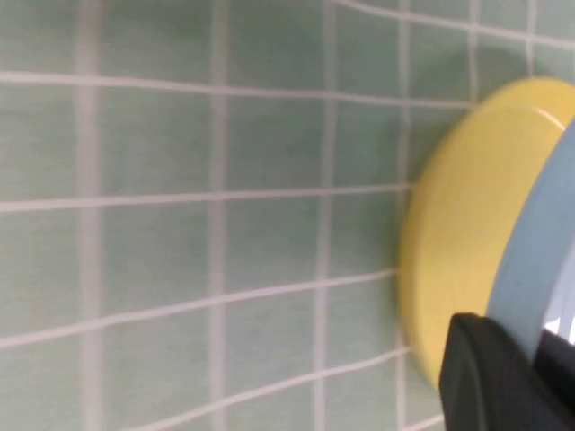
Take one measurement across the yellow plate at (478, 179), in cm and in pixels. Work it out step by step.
True span ~ 15.9 cm
Opposite edges: (409, 340), (527, 79)
Apparent span = sqrt((527 - 409)**2 + (340 - 79)**2) = 286 px
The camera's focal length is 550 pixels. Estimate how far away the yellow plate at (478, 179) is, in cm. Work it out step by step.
Depth = focal length * true span / apparent span = 550 * 15.9 / 286 = 30.6 cm
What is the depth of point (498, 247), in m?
0.302
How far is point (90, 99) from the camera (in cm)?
19.6
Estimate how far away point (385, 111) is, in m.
0.269
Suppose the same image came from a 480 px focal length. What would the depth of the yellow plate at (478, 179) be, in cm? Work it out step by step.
Depth = focal length * true span / apparent span = 480 * 15.9 / 286 = 26.7 cm
